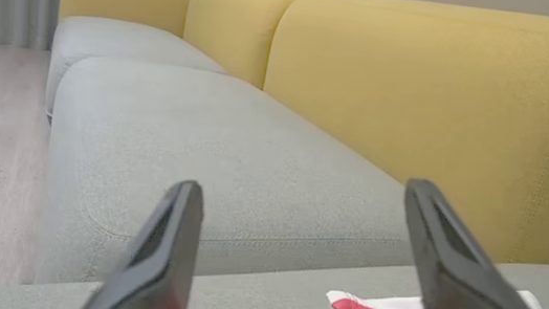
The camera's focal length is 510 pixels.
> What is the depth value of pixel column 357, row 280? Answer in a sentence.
That's 0.468 m.
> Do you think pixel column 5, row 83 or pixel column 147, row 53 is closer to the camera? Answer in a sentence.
Pixel column 147, row 53 is closer.
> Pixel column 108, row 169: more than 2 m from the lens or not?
no
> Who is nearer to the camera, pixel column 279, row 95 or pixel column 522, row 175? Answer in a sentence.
Pixel column 522, row 175 is the nearer one.
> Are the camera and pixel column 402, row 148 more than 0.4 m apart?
yes
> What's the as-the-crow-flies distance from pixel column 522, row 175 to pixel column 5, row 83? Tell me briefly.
2.251 m
